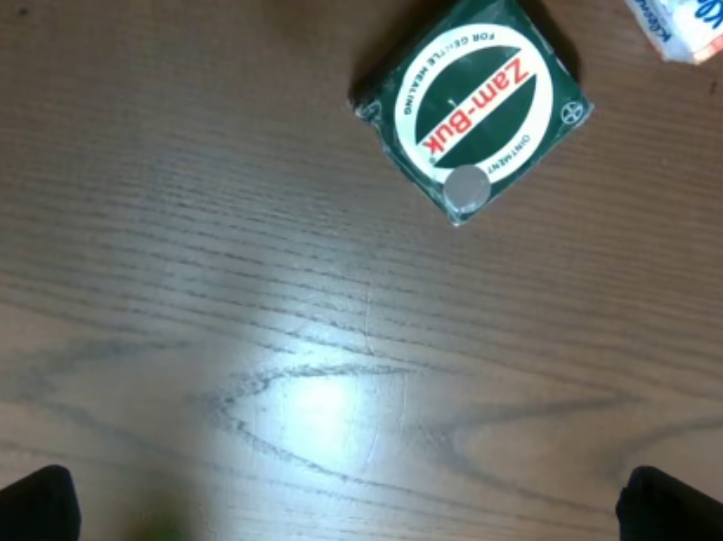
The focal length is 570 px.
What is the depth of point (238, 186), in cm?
23.1
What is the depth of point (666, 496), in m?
0.082
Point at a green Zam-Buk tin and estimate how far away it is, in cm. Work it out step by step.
Position in the image: (472, 108)
Edges: (400, 167), (544, 40)
Size in the image = sqrt((544 - 400)**2 + (167 - 40)**2) = 192 px
Physical size ~ 6.3 cm
Depth = focal length * physical size / size in the image = 570 * 6.3 / 192 = 18.7 cm
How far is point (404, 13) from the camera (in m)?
0.205
